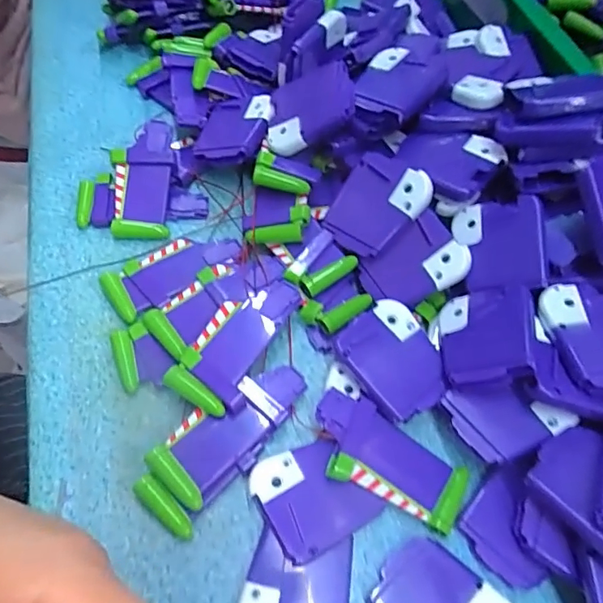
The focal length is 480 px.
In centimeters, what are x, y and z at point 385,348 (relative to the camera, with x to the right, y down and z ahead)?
(4.8, 2.6, 27.2)

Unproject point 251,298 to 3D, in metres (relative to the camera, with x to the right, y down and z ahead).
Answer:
(-0.030, -0.002, 0.293)

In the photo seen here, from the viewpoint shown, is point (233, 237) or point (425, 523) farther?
point (233, 237)

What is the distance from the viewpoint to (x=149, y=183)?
0.344 m

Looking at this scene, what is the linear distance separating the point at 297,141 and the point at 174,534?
0.799 ft

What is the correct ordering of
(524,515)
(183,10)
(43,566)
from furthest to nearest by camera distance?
(183,10) → (524,515) → (43,566)

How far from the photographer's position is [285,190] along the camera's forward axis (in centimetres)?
32.1

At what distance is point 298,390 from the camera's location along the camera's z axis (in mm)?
272

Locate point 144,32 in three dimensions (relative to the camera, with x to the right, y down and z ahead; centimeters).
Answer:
(-13.5, -23.1, 41.3)

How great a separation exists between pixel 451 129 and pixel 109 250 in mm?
243

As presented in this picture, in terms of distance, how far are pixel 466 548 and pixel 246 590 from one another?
0.114 metres

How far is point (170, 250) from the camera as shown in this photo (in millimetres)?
326

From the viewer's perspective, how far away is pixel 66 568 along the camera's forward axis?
0.458ft

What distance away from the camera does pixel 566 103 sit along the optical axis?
0.901 ft

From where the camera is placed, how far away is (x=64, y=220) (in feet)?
1.111

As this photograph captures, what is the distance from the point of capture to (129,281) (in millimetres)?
310

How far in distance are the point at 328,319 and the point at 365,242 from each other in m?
0.054

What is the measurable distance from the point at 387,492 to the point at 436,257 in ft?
0.450

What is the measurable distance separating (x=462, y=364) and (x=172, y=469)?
0.529 ft

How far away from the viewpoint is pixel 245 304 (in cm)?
29.1

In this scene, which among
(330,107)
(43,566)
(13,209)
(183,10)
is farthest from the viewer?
(13,209)

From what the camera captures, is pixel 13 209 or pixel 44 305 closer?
pixel 44 305

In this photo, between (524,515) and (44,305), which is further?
(44,305)
